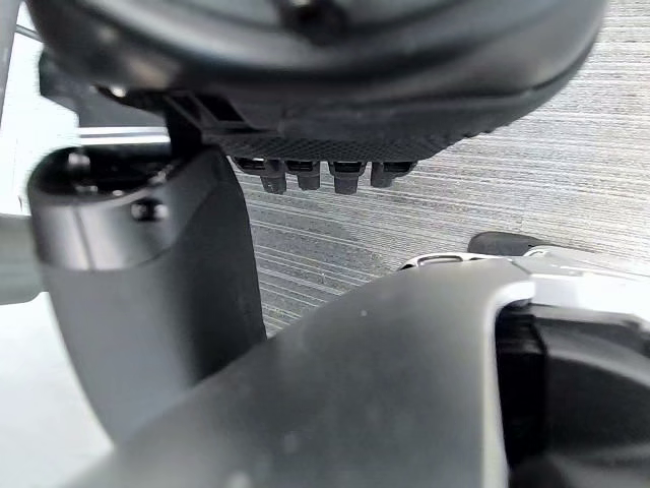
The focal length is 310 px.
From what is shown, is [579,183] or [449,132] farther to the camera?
[579,183]

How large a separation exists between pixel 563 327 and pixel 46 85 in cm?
9.0

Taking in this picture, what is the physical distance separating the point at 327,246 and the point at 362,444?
639 millimetres

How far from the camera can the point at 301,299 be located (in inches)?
27.68

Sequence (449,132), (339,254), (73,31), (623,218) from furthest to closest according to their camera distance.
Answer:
(339,254) → (623,218) → (449,132) → (73,31)

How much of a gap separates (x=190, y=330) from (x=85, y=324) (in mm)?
15

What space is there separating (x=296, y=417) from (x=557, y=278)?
60 millimetres

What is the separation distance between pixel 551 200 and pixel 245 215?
0.593m

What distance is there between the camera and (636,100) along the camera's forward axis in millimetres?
465

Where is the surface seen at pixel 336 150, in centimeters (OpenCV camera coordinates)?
(0.1, -2.1, 6.7)

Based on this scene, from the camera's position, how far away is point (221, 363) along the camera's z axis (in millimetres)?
55

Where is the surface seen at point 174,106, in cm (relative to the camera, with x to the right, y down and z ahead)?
(-2.4, -2.1, 4.6)

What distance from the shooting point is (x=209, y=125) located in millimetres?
52

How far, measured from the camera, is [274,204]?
739 mm

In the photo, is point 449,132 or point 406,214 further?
point 406,214

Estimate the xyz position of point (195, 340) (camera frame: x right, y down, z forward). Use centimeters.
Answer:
(-2.3, 1.5, 5.2)

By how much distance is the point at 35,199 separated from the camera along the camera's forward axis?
4.3 centimetres

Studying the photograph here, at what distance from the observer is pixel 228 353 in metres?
0.056

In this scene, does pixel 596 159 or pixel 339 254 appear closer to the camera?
pixel 596 159

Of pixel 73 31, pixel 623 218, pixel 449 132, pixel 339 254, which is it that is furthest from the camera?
pixel 339 254

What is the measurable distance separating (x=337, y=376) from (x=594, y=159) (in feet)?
2.076

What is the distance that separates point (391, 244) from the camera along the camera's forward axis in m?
0.616

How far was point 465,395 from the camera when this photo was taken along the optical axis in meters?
0.041
